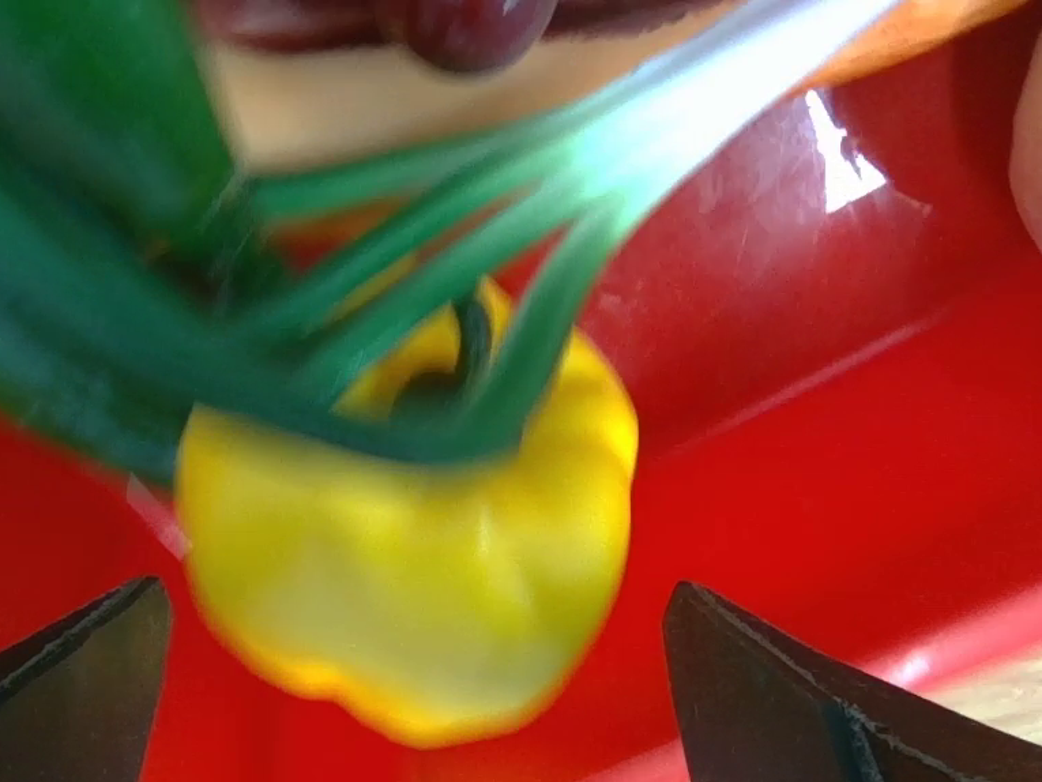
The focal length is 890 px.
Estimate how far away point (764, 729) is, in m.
0.107
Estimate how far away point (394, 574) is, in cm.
13.7
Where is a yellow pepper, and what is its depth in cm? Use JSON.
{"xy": [406, 583], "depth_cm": 13.7}
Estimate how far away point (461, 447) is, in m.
0.116
